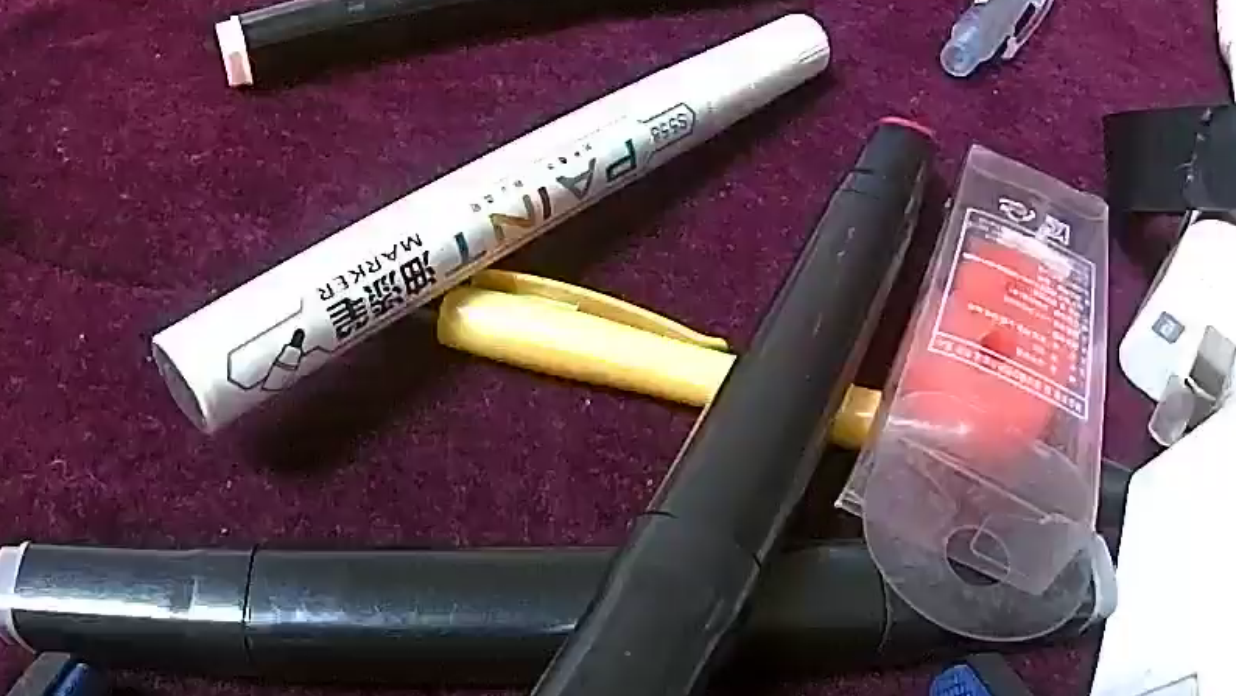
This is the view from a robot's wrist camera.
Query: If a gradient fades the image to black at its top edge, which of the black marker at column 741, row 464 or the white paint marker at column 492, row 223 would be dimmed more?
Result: The white paint marker
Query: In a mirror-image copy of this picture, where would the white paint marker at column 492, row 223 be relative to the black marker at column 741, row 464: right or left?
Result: Right
